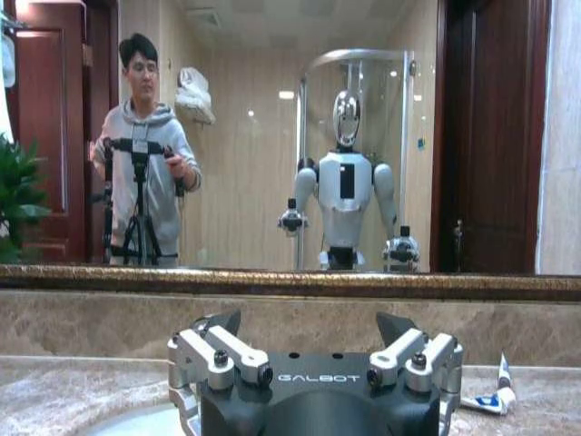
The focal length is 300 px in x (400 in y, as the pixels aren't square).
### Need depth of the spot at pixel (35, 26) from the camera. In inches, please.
approximately 70.4 inches

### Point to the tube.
(486, 400)

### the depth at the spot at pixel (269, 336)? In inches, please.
approximately 17.8 inches

